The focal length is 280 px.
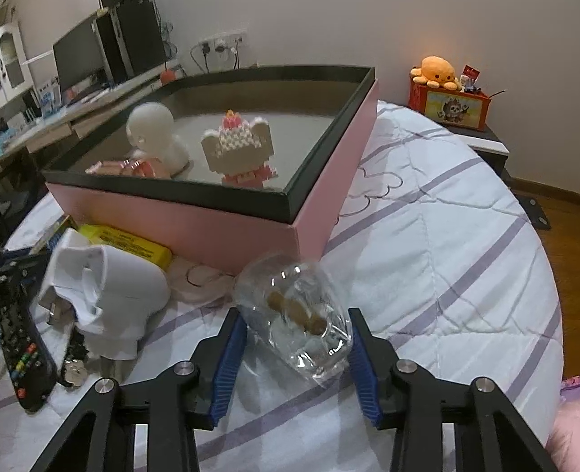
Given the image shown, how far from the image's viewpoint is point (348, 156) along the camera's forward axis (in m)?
0.173

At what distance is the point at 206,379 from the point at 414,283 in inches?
4.20

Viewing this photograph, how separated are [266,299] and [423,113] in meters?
1.125

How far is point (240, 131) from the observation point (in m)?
0.157

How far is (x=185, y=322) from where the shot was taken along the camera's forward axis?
0.130m

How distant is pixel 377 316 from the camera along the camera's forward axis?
0.120 meters

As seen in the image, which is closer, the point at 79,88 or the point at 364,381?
the point at 364,381

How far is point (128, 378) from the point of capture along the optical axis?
108 millimetres

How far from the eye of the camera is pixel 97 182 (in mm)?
148

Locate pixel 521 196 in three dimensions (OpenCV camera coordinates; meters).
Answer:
(1.313, -0.239, 1.155)

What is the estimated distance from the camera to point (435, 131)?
24.5 centimetres

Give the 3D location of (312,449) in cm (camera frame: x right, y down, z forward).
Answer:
(0.8, 7.9, 8.1)

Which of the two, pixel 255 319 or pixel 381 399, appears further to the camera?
pixel 255 319

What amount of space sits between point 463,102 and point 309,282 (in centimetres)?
114.8

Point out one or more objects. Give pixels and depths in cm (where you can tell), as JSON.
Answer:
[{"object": "pink box", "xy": [226, 226], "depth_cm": 12.1}, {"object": "clear glass container", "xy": [298, 325]}, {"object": "striped quilt", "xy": [456, 253], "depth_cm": 13.7}]

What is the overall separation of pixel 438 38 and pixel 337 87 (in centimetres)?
109.7

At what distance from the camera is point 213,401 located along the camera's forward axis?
6.5 cm

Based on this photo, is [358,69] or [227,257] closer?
[227,257]
